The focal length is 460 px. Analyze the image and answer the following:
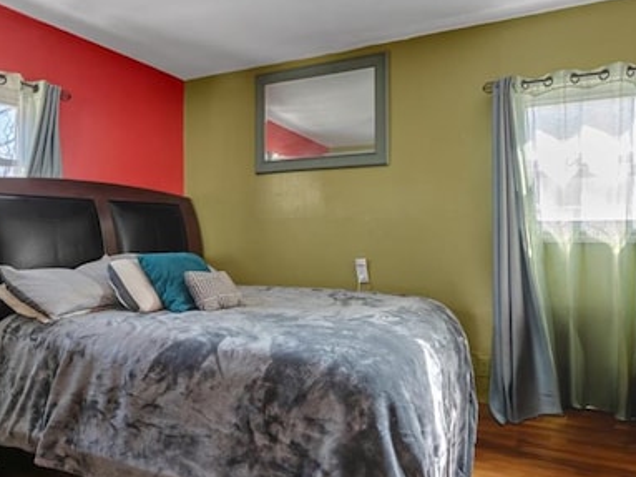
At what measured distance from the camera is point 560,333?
104 inches

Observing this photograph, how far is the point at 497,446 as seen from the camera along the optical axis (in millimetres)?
2361

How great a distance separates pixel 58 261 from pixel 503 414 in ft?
8.53

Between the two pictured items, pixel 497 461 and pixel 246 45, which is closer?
pixel 497 461

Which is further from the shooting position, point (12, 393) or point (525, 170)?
point (525, 170)

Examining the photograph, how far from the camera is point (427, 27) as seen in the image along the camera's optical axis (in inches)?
111

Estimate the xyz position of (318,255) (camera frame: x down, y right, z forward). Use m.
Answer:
(0.12, 0.00, 3.33)

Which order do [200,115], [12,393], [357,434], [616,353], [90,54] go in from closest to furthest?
[357,434]
[12,393]
[616,353]
[90,54]
[200,115]

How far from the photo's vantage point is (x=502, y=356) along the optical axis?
2.60 m

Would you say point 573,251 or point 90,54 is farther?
point 90,54

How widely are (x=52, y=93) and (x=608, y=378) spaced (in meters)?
3.58

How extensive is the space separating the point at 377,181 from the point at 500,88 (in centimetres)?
95

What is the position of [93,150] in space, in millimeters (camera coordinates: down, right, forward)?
(-593, -1500, 3066)

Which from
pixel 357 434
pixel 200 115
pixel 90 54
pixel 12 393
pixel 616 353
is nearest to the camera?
pixel 357 434

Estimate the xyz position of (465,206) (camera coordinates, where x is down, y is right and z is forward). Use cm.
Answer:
(-20, 94, 287)

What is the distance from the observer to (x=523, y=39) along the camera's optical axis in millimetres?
2676

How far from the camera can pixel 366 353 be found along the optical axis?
1464mm

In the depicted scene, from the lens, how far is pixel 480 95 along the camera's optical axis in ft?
9.19

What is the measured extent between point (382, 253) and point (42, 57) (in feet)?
8.00

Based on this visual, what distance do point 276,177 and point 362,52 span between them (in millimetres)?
1085

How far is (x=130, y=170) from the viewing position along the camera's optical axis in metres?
3.33

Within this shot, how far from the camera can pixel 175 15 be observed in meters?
2.67

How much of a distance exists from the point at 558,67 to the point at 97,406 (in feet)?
9.44
